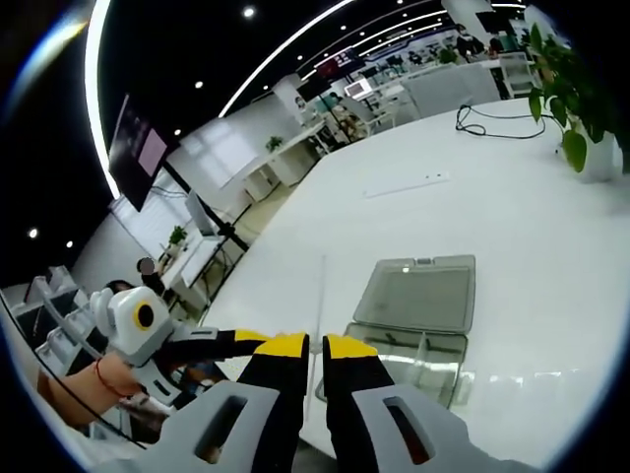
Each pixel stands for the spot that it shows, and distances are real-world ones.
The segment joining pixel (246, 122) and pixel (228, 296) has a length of 19.8 ft.
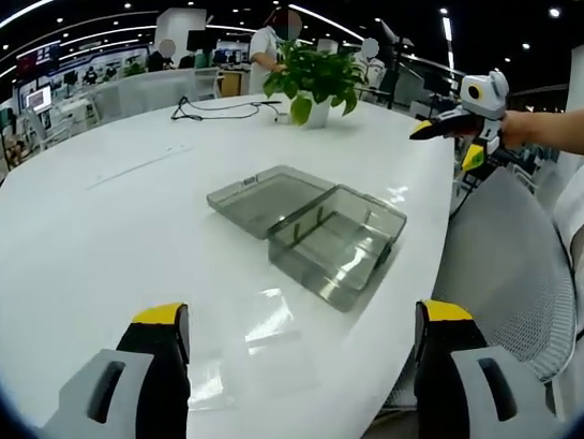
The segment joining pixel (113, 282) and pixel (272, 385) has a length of 0.7 ft.
